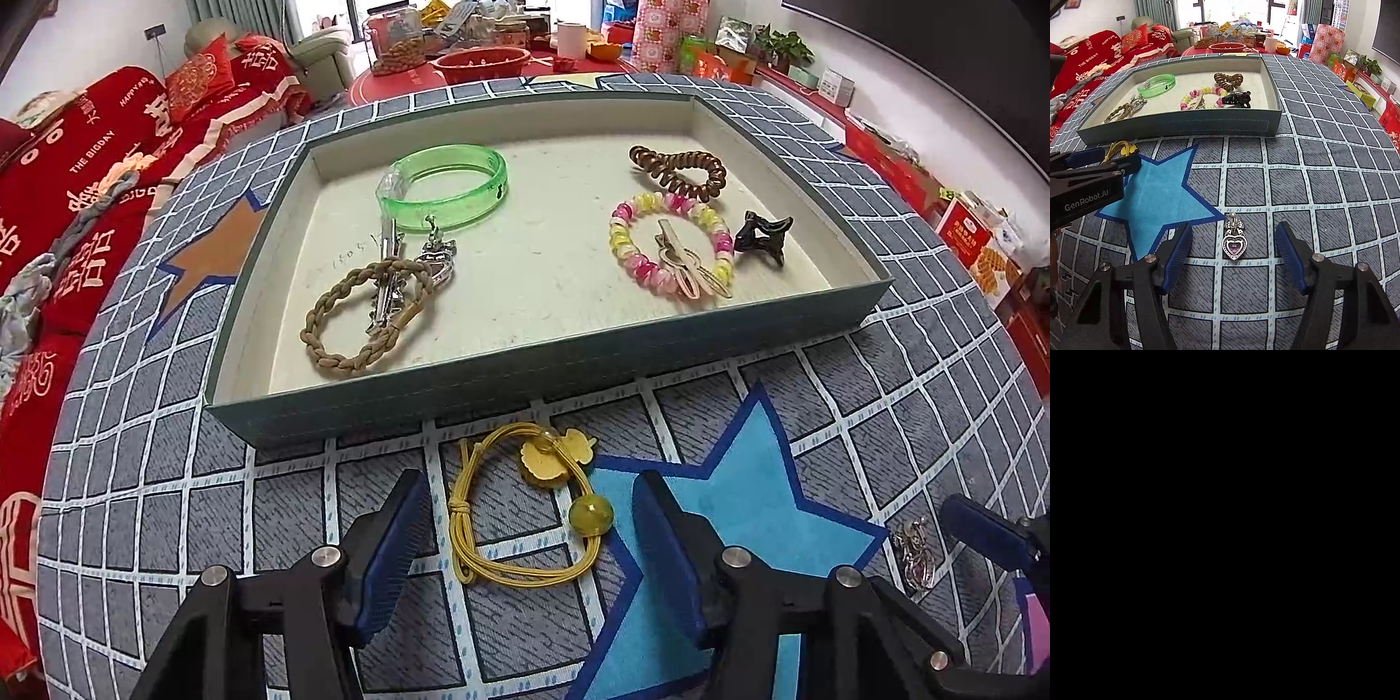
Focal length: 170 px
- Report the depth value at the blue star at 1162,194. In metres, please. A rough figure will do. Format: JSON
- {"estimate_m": 0.14}
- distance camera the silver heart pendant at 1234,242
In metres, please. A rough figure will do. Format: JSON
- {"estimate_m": 0.11}
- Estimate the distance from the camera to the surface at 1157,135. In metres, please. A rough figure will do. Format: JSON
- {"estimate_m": 0.18}
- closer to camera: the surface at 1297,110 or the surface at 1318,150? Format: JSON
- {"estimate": "surface at 1318,150"}
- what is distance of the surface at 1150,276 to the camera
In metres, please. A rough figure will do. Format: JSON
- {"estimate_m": 0.06}
